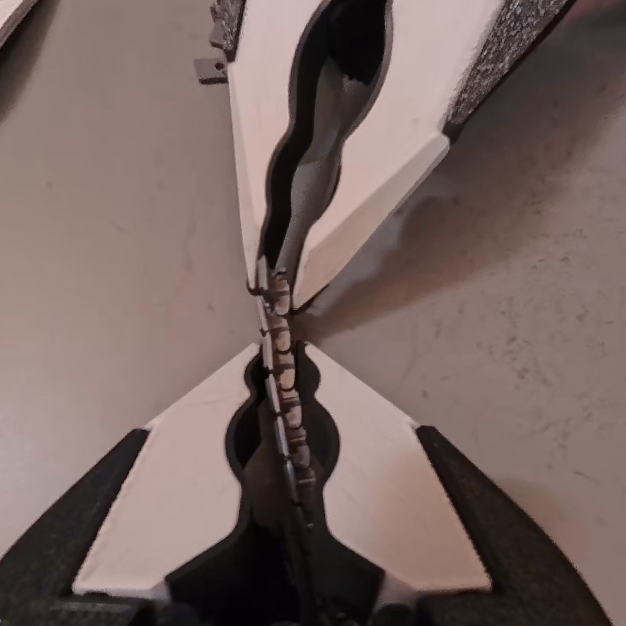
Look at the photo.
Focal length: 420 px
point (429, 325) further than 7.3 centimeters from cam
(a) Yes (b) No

a

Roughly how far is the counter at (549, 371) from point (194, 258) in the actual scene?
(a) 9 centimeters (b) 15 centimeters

b

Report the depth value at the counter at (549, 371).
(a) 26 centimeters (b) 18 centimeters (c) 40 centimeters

b

